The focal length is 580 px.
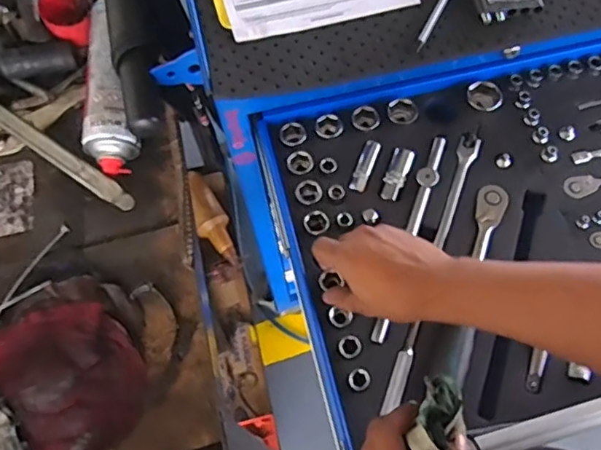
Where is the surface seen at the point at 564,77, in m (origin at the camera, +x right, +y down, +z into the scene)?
(0.322, -0.180, 0.682)

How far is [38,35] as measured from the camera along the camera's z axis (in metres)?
0.77

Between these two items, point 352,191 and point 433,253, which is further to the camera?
point 352,191

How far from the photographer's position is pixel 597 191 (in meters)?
0.62

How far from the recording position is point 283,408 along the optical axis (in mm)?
1381

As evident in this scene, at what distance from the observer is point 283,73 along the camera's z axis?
1.979 feet

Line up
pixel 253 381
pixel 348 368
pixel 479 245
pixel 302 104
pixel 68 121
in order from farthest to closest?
pixel 253 381 > pixel 68 121 > pixel 302 104 > pixel 479 245 > pixel 348 368

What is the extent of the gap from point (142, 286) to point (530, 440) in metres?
0.43

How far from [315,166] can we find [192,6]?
8.79 inches

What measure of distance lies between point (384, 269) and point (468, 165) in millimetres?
215

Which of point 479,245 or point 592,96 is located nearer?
point 479,245

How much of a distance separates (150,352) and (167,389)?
45 millimetres

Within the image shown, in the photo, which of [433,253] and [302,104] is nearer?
[433,253]

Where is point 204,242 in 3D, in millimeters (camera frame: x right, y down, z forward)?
(-226, 40, 1422)

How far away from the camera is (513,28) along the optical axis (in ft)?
2.02

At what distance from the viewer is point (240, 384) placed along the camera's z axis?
4.412 feet

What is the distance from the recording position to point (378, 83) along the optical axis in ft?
2.24

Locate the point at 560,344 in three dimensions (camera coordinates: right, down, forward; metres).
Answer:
(0.186, 0.085, 0.405)

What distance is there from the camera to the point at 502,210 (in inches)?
24.31

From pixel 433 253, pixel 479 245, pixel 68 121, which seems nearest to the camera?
pixel 433 253

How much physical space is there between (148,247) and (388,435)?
37.4cm

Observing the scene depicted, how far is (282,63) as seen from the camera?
0.61 m

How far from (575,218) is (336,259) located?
286mm
